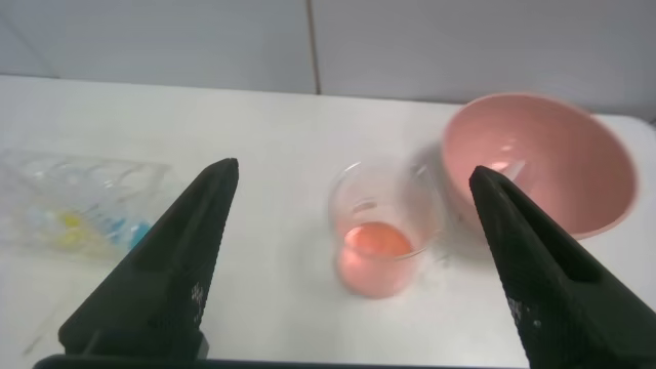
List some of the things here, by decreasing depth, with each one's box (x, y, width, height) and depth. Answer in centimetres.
1. clear glass cup: [329, 160, 116, 138]; 31.3 cm
2. pink bowl: [442, 93, 195, 146]; 31.2 cm

